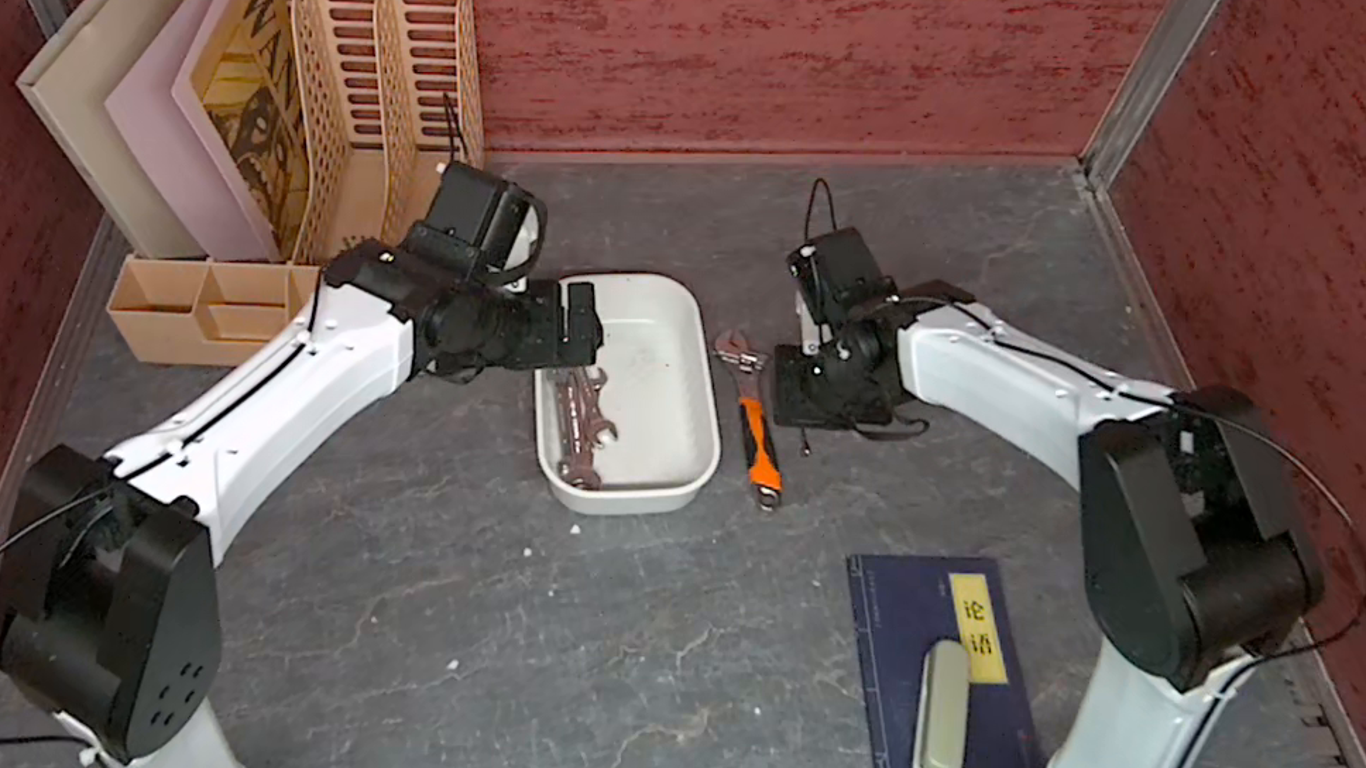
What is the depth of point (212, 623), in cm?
48.8
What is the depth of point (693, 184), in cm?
121.6
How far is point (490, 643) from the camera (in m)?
0.87
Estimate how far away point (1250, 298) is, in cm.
100.7
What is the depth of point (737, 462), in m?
0.98
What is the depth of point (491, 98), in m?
1.18
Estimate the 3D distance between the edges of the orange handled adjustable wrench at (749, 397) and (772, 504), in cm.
10.7
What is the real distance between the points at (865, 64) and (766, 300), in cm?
30.3
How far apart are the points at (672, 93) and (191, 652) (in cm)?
86.1
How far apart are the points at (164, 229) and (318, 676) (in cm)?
43.7
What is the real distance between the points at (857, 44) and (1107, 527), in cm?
72.8
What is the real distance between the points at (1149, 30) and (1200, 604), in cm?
82.0
